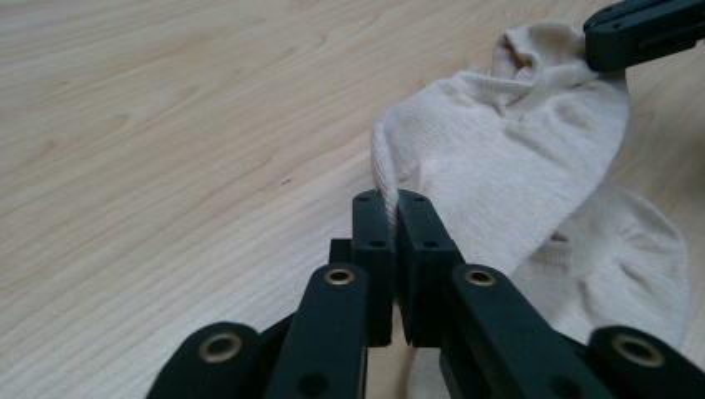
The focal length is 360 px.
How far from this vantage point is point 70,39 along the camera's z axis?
0.290 meters

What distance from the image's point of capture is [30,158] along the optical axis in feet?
0.679

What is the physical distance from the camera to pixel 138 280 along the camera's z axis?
0.537 feet

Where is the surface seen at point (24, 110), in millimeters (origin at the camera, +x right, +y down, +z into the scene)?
(-214, -58, 233)

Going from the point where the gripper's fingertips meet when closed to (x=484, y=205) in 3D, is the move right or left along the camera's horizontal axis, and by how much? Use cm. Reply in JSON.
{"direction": "right", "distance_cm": 3.8}

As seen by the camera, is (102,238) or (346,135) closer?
(102,238)

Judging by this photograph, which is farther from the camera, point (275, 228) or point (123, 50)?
point (123, 50)

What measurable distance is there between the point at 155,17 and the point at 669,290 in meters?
0.409

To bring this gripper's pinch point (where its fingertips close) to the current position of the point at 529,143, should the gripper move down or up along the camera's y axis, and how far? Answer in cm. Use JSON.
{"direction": "up", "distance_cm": 3.2}

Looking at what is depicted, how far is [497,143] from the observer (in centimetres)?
15.9

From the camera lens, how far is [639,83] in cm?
28.2

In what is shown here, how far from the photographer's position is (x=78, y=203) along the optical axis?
189mm

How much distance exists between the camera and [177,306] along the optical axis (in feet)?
0.514

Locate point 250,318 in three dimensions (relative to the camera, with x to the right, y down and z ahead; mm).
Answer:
(-44, 51, 155)

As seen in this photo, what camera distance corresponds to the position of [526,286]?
164 mm

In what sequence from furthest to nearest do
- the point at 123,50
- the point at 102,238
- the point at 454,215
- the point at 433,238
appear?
the point at 123,50
the point at 102,238
the point at 454,215
the point at 433,238

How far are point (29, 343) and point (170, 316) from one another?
54 mm

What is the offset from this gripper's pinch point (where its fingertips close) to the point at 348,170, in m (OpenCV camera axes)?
(-0.012, -0.025, 0.098)

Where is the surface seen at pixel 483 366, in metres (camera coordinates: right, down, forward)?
(0.021, 0.026, 0.057)

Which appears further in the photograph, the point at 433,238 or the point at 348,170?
the point at 348,170

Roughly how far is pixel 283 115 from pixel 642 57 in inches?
7.66

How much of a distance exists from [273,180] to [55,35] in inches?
9.76

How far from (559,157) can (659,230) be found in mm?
79

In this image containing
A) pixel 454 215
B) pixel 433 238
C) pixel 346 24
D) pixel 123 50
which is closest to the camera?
pixel 433 238

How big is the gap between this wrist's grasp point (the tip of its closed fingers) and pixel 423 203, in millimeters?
19

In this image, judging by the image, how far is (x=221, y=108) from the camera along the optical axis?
0.243 meters

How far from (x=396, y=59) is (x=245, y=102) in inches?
4.96
